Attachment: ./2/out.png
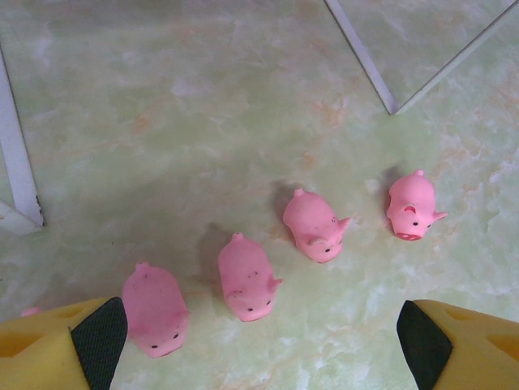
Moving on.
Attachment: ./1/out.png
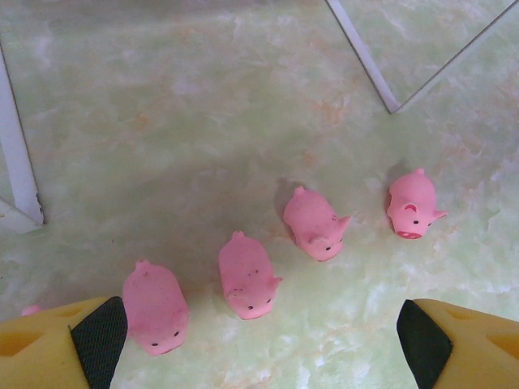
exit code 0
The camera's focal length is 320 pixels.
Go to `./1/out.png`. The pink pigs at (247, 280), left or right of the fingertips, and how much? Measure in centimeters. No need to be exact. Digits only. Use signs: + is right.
-1
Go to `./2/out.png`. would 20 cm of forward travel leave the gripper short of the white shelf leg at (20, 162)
no
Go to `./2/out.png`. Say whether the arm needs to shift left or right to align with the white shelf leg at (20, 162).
left
